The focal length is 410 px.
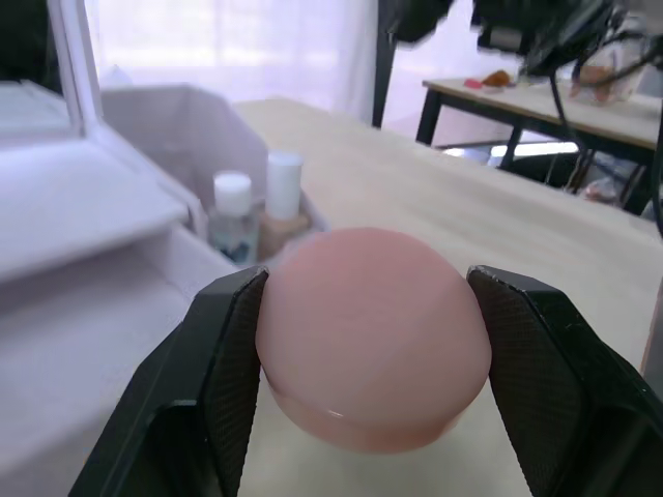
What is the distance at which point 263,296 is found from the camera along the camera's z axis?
0.309 ft

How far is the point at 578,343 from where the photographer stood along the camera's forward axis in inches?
2.54

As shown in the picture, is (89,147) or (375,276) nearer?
(375,276)

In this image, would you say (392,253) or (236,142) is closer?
(392,253)

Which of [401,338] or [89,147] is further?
[89,147]

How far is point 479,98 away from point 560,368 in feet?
4.20

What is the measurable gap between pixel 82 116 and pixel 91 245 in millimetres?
124

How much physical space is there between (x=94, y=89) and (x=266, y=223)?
13.2 cm

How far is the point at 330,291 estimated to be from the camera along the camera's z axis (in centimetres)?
9.3

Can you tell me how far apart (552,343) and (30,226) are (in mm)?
199

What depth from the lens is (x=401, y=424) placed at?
0.07 m

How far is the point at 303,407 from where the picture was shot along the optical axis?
7.7 cm

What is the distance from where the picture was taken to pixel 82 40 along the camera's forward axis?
0.23 m

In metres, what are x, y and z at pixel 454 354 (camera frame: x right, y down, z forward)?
(0.025, 0.022, 0.083)

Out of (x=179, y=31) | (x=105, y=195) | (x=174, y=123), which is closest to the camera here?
(x=105, y=195)

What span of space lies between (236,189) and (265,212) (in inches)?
1.64

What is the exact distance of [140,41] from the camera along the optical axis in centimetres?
79.3

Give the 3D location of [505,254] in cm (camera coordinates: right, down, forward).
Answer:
(19.0, 1.0, 45.1)

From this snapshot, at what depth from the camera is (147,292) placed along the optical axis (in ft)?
0.68

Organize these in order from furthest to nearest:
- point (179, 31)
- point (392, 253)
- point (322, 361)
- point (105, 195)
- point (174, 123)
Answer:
point (179, 31) → point (174, 123) → point (105, 195) → point (392, 253) → point (322, 361)

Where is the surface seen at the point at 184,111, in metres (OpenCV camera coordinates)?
(-0.131, -0.119, 0.366)

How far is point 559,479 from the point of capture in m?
0.06

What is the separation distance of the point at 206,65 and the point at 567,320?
0.99 metres
